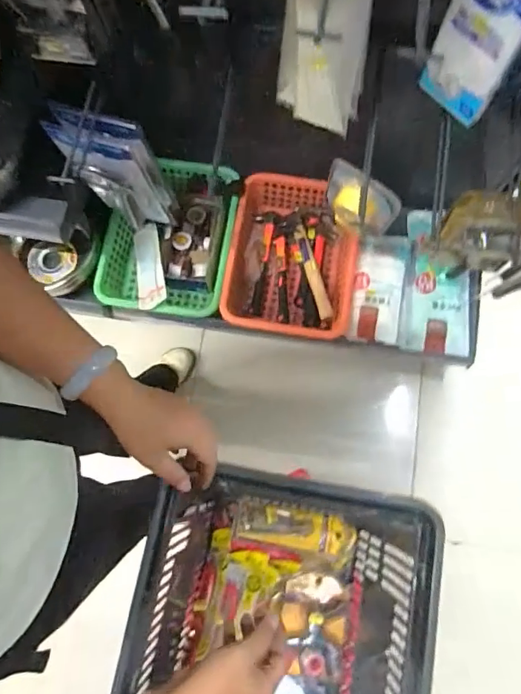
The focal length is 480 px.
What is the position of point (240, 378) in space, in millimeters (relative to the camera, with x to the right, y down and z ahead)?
(-51, 79, 1255)

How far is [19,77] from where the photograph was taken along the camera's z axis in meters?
0.689

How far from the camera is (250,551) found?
27.33 inches

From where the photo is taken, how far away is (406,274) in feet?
3.574

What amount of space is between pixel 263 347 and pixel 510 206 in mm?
684

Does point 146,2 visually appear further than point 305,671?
No

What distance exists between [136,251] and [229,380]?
398 mm

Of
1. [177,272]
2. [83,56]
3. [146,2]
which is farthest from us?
[177,272]

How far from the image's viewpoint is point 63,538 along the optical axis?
0.392m

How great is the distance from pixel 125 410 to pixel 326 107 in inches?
21.28

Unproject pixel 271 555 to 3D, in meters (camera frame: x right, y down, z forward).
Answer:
(0.017, 0.300, 0.694)

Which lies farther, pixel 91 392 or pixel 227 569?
pixel 227 569

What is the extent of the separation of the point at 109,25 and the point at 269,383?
84.5cm

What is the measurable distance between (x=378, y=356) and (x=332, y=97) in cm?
67.7

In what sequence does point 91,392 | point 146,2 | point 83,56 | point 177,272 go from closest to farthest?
1. point 91,392
2. point 146,2
3. point 83,56
4. point 177,272

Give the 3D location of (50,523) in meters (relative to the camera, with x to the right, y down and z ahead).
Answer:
(-0.166, 0.139, 0.382)

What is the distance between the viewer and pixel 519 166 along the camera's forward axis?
99.9 cm

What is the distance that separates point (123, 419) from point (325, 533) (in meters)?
0.406

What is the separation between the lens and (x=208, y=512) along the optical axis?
0.736 m

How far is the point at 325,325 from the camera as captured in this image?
1.051m

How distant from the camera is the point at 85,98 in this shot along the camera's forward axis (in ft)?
2.342

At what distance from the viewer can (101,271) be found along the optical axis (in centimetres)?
103.7

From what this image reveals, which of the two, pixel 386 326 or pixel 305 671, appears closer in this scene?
pixel 305 671
